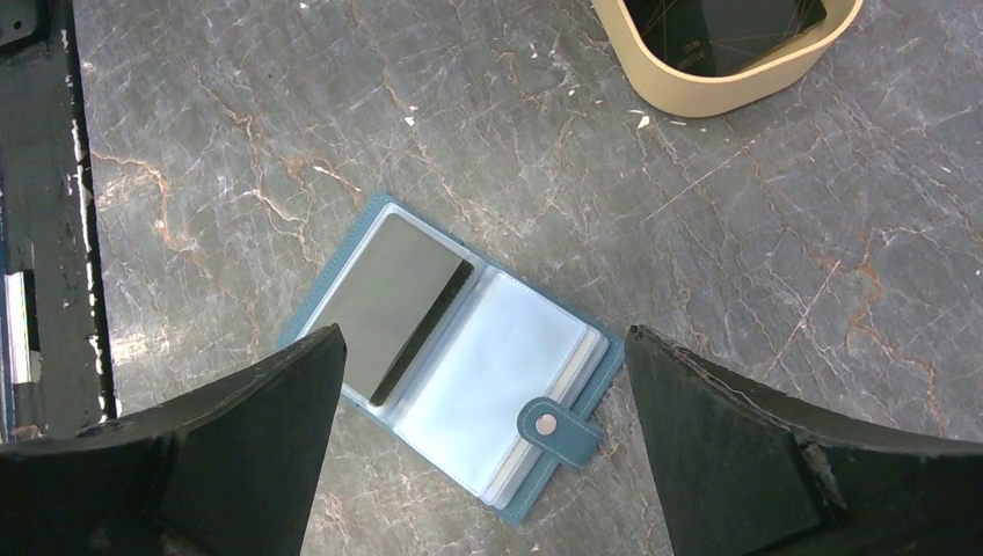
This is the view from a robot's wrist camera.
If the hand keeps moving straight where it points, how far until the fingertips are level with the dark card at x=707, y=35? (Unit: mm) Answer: 168 mm.
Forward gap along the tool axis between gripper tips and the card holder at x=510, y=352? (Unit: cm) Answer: 4.3 cm.
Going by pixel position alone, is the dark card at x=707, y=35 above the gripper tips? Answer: Yes.
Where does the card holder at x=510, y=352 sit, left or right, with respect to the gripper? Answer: Right.
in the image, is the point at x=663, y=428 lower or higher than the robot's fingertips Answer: Lower.
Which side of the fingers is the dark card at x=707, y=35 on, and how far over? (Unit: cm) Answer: Right by 11.0 cm.
